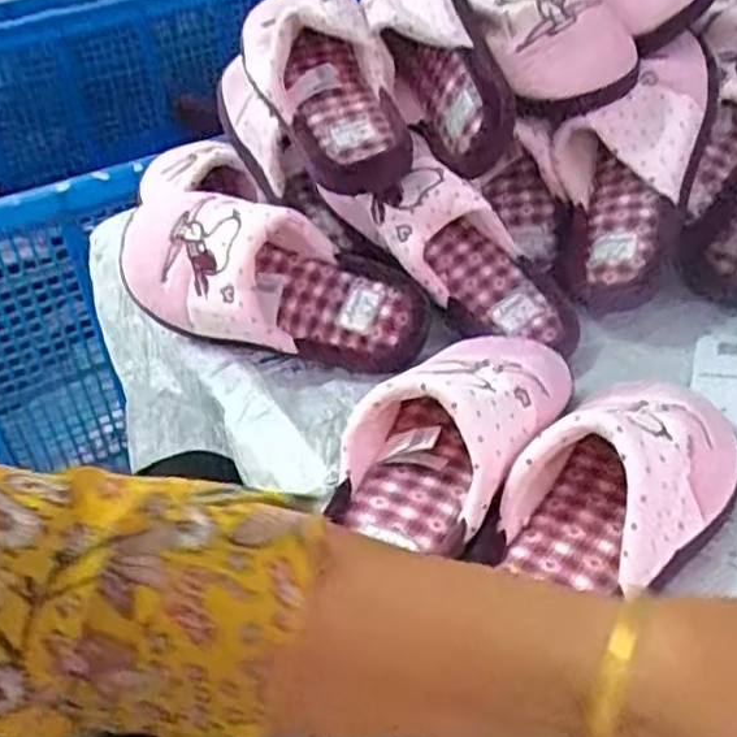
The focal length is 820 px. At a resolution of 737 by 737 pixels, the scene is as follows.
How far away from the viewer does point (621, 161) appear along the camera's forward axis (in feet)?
2.02

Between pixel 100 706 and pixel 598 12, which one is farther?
pixel 598 12

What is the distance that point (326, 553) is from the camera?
288 mm

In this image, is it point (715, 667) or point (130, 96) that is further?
point (130, 96)

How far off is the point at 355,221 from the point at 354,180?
0.116 feet

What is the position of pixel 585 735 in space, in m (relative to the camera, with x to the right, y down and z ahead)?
(0.068, 0.116, 0.259)

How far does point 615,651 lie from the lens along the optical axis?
0.25 meters

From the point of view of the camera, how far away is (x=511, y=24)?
0.61 meters

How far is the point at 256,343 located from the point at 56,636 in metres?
0.34

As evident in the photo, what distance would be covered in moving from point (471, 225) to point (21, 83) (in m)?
0.96

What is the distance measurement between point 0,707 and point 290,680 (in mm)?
94

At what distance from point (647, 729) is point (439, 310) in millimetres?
376

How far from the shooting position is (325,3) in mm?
625

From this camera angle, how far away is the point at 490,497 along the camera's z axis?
433 mm

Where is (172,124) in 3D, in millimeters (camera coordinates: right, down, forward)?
(-372, -463, 1558)

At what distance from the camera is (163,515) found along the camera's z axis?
0.949ft

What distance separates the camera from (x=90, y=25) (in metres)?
1.32

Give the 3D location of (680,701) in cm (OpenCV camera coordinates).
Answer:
(9.2, 9.8, 24.3)

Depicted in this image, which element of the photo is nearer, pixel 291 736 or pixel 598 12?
pixel 291 736

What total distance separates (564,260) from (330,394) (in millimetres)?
213

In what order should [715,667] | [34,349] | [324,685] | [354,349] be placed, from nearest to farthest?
1. [715,667]
2. [324,685]
3. [354,349]
4. [34,349]

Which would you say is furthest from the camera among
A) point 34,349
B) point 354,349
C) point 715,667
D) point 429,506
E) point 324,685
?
point 34,349

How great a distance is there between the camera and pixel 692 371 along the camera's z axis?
0.57 m
